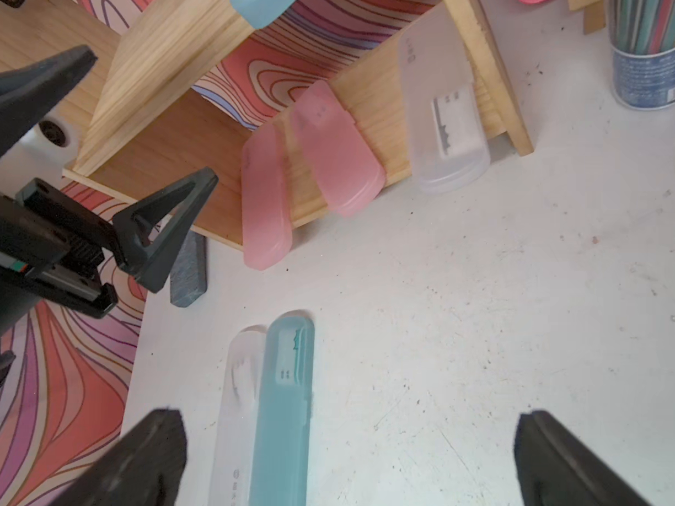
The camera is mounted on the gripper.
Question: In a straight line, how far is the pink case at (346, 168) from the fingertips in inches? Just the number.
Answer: 14.2

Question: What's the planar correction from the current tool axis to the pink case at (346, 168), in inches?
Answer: left: 0.6, down: 2.2

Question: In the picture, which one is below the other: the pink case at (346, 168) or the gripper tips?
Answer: the gripper tips

